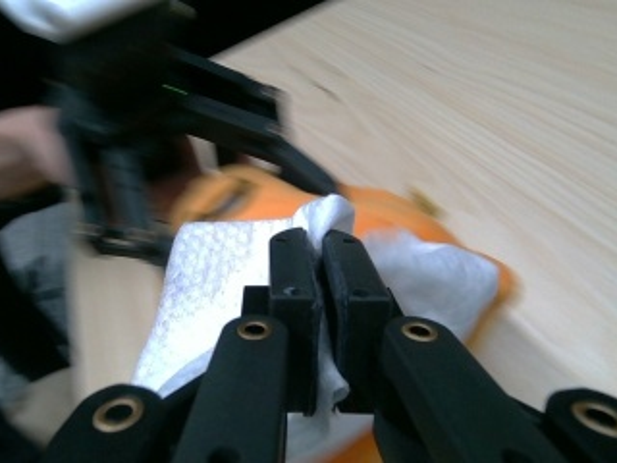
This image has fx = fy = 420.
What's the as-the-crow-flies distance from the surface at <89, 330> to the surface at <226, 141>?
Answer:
Looks like 16.7 cm.
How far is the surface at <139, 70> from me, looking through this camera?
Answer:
About 17.7 cm.
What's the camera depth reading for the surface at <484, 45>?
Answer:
37.7 cm or so.
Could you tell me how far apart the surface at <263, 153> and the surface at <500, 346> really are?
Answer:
About 14.2 cm.
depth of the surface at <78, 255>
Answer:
Looks like 31.7 cm.
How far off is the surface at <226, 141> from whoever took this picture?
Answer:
Close to 19.0 cm.
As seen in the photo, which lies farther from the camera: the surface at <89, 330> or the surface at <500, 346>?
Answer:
The surface at <89, 330> is the farther one.
